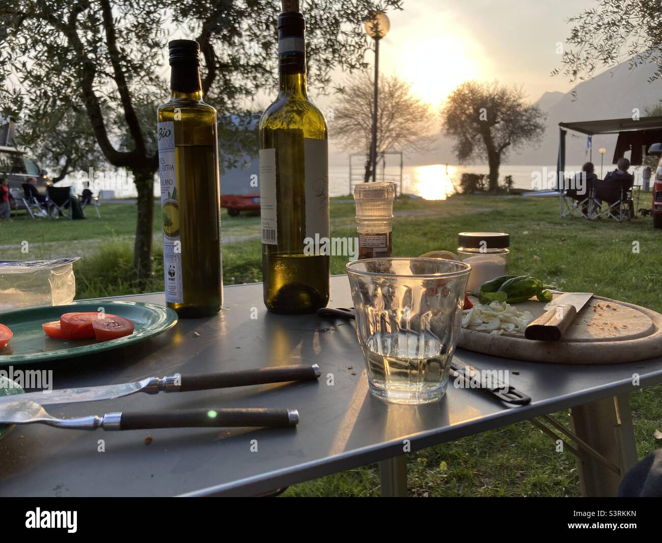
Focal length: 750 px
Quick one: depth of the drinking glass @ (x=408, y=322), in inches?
roughly 20.1 in
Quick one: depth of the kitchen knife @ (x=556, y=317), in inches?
roughly 23.3 in
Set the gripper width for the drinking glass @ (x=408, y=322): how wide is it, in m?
roughly 0.070 m
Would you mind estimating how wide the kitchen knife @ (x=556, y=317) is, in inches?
roughly 1.0 in
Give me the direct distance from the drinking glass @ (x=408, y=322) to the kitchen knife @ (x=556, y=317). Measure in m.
roughly 0.148 m
